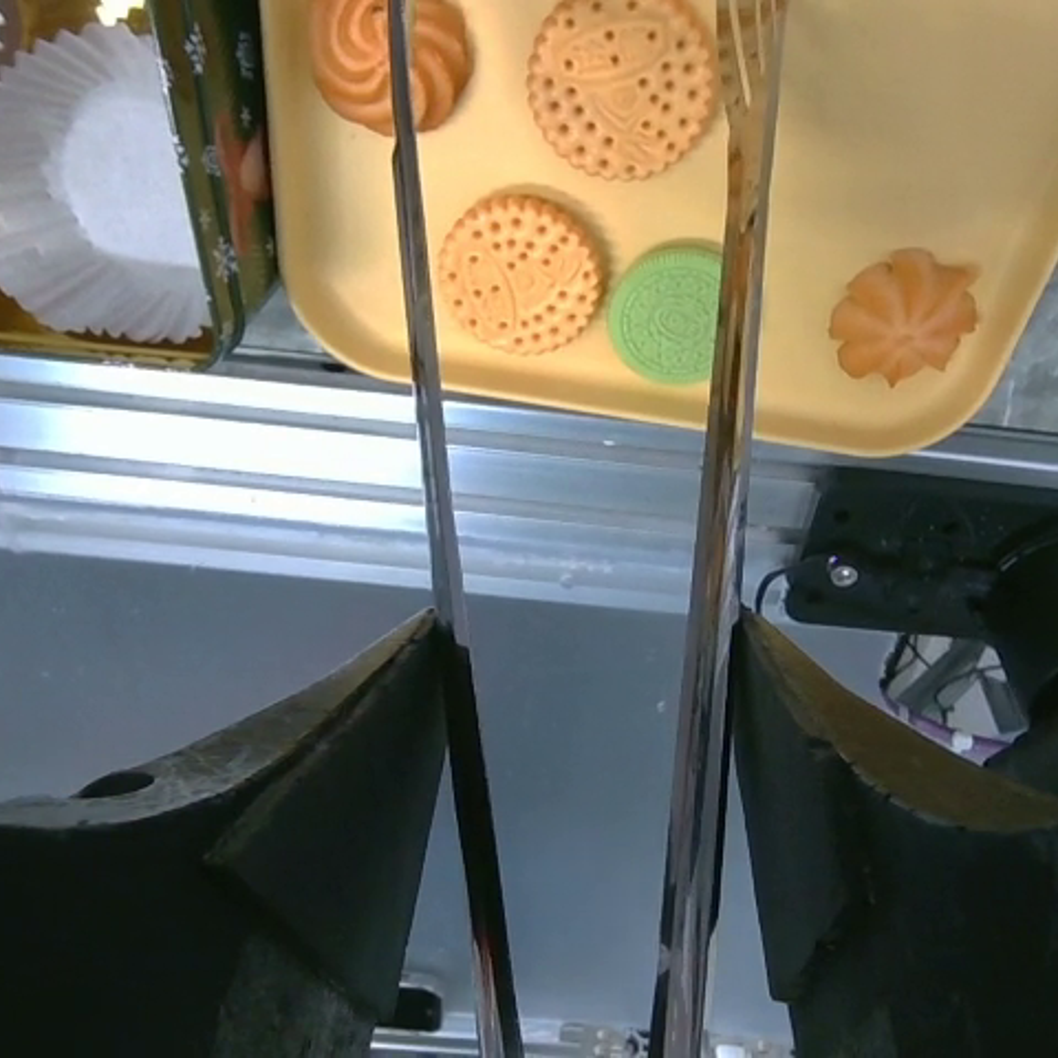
<question>To guard the orange cookie at pixel (620, 82) against a sideways collision with the golden-brown cookie at pixel (904, 314), on which side of the orange cookie at pixel (620, 82) should a bumper go, right or left?
(A) right
(B) left</question>
<answer>(A) right</answer>
<question>Which sits closer to the frame's right border: the orange cookie at pixel (620, 82) or the golden-brown cookie at pixel (904, 314)?
(A) the golden-brown cookie
(B) the orange cookie</question>
<answer>(A) the golden-brown cookie</answer>
